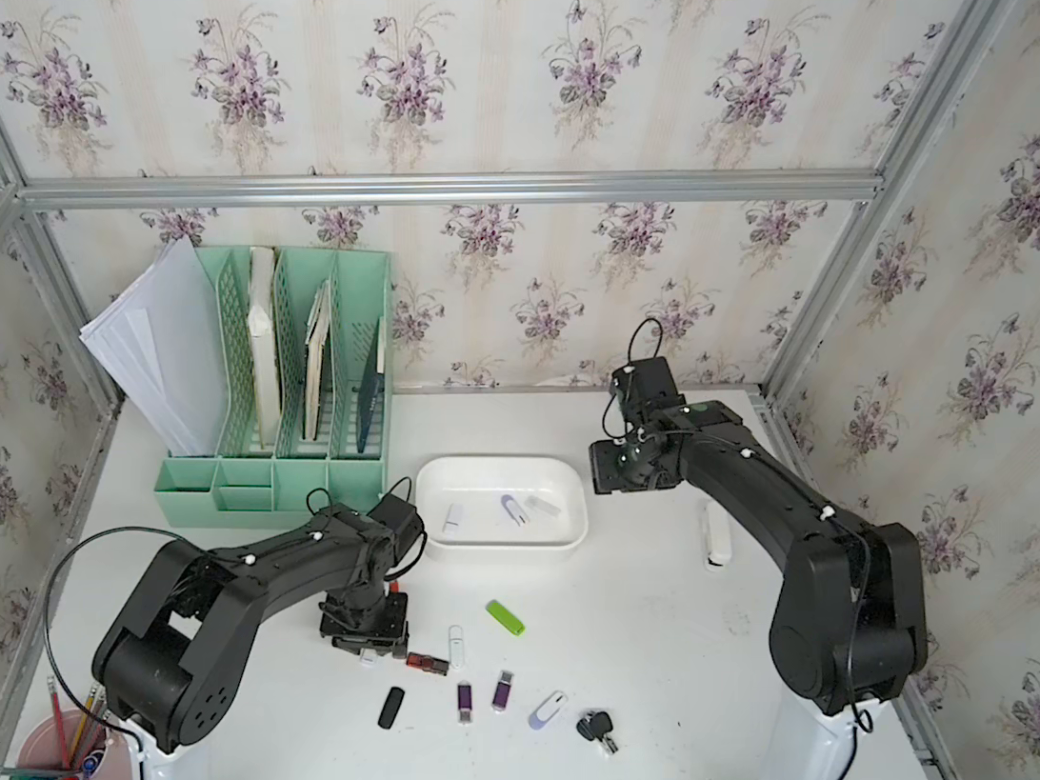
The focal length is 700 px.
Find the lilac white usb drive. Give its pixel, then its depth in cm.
(542, 714), 86.7 cm
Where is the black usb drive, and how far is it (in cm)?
(391, 706), 87.4 cm
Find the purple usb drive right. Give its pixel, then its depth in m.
(501, 703), 0.880 m
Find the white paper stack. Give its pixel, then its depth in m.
(163, 340), 0.970 m
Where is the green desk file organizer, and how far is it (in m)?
(303, 352), 1.014 m
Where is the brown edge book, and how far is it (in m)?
(322, 319), 1.027 m
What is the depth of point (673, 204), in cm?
102.7
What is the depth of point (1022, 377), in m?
0.787
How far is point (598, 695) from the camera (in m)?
0.904
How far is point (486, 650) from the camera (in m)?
0.927
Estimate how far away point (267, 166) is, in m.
0.970
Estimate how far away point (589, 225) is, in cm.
105.5
